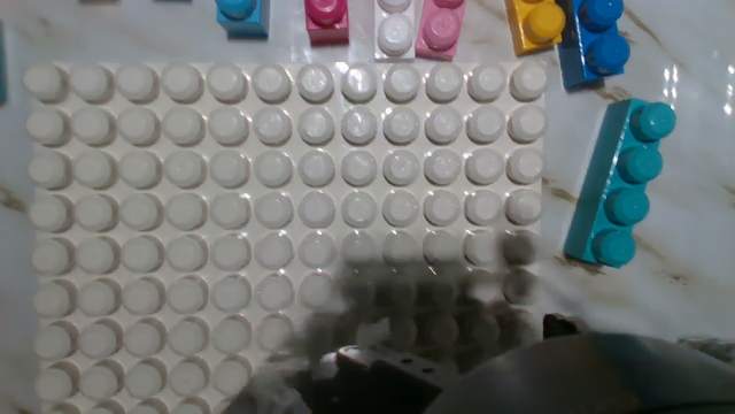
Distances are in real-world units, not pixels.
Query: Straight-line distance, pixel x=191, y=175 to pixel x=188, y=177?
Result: 1 mm
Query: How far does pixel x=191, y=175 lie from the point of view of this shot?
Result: 185 mm
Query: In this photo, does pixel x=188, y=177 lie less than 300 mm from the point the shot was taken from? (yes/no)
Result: yes
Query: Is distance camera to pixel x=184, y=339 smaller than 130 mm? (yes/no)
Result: no
